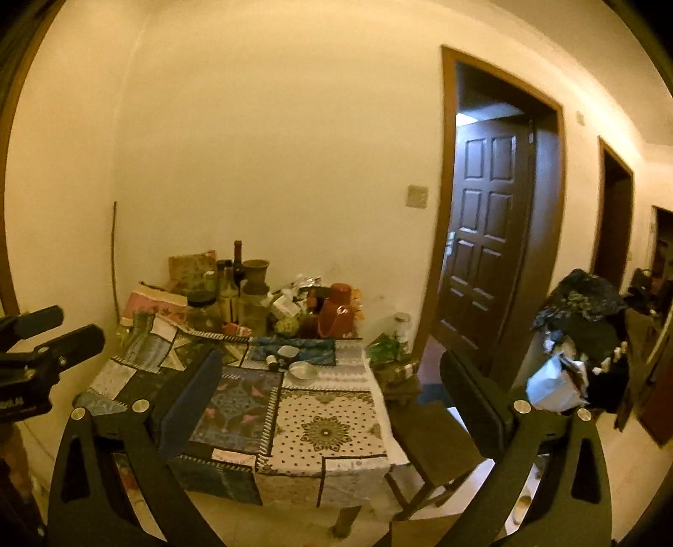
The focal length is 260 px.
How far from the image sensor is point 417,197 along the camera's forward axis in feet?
3.14

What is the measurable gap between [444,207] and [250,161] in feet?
2.60

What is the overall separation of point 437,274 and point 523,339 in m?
0.87

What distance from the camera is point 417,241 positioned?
3.329ft

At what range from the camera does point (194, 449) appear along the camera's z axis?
14.35 inches

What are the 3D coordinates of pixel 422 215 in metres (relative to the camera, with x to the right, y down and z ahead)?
(0.381, -0.257, 0.981)

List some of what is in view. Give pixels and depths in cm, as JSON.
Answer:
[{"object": "patchwork cloth", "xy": [332, 429], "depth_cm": 46.7}, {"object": "small metal dish", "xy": [303, 370], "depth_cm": 63.5}, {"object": "red thermos", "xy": [336, 311], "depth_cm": 71.8}]

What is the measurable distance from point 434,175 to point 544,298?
99.4cm

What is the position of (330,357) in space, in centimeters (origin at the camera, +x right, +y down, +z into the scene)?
(0.5, 22.4, 72.0)

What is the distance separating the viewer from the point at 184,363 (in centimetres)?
60.6

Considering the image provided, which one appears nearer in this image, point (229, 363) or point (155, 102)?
point (229, 363)

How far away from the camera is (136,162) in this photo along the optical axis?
0.82 metres

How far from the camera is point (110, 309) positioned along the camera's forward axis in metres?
0.93

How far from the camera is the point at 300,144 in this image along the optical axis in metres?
0.87

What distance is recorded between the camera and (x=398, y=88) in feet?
2.64

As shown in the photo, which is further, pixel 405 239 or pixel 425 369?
pixel 425 369

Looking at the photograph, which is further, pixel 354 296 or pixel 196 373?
pixel 354 296

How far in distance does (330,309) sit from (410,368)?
47.6cm
